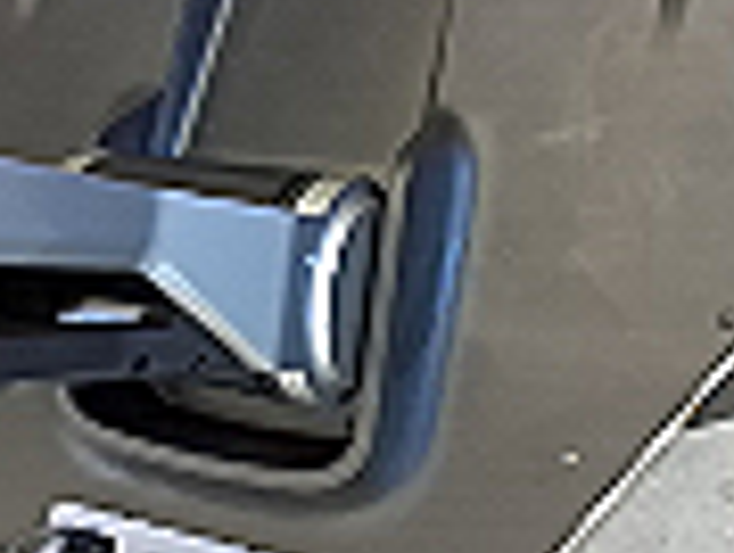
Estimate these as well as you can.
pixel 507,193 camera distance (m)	0.406
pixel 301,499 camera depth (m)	0.425
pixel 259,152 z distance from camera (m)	0.511
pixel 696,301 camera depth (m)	0.359
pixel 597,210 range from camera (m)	0.386
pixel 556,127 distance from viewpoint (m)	0.403
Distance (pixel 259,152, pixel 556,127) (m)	0.205
